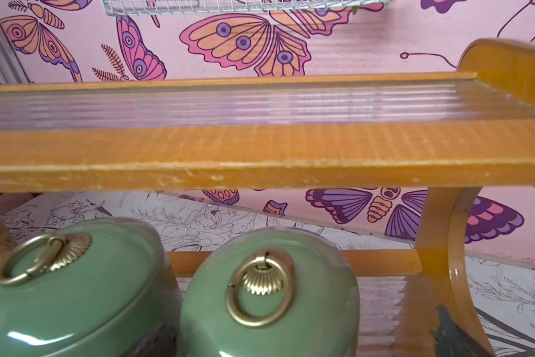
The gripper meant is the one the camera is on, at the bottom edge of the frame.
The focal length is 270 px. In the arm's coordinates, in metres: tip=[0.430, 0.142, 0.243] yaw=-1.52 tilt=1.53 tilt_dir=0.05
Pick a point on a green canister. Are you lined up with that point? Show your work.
Green canister: pixel (270, 319)
Going straight down, the gripper lands at: (303, 337)
Offset right in the image ≈ -0.011 m
Offset up in the image ≈ 0.002 m
Image right, in the arm's axes = (cos(yaw), sin(yaw)) = (cos(-1.52), sin(-1.52)) = (0.051, -0.999)
Image up, in the arm's axes = (-sin(yaw), cos(yaw)) = (0.999, 0.051)
Move = offset right · image right + offset up · image up = -0.011 · (0.051, -0.999) + 0.002 · (0.999, 0.051) = (0.001, 0.011) m
New position = tip + move = (0.430, 0.142) + (0.001, 0.011) = (0.431, 0.153) m
Length of the move = √(0.001² + 0.011²) = 0.011 m
Lined up (within 0.02 m)? 0.011 < 0.02, so yes
